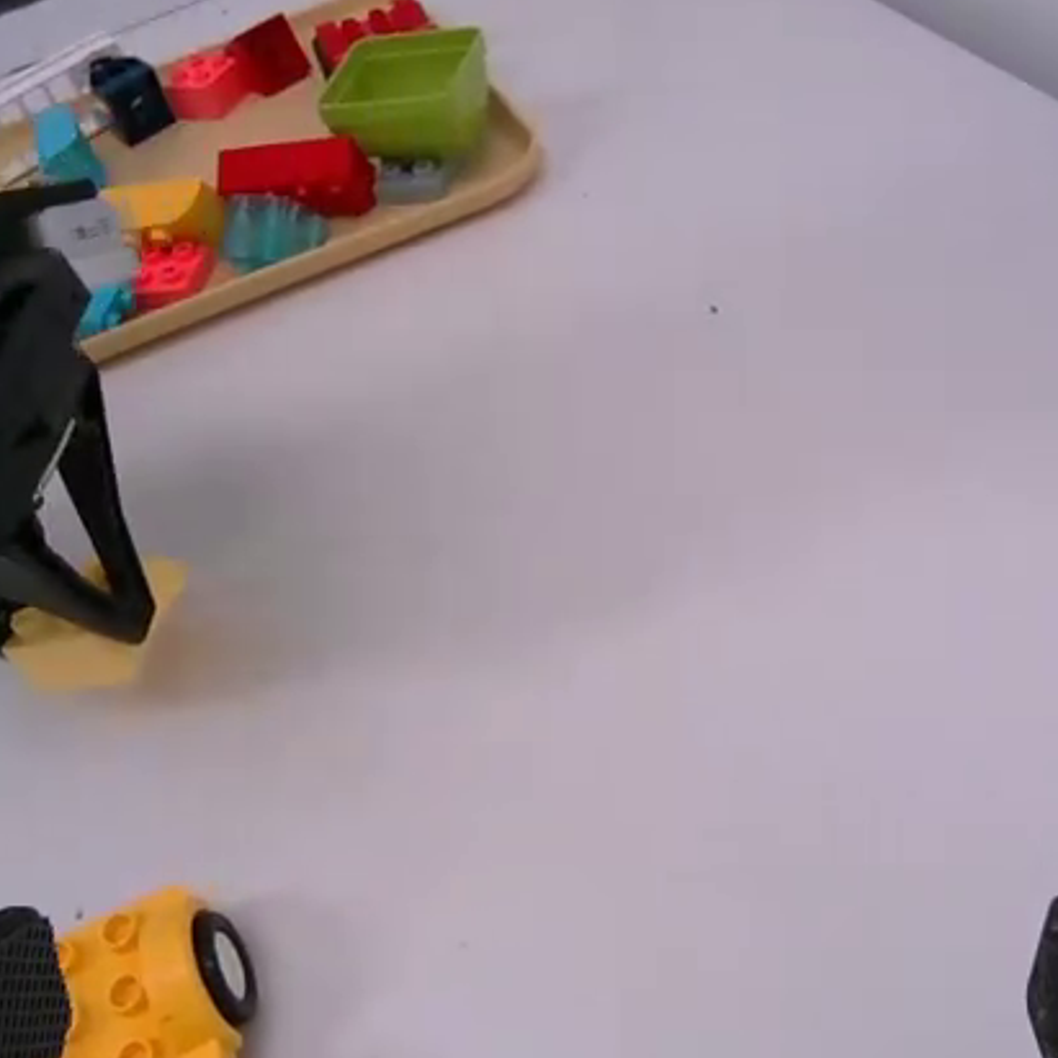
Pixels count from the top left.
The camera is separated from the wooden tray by 54.3 centimetres.
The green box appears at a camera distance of 46.5 centimetres.
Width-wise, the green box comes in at 7.3 centimetres.
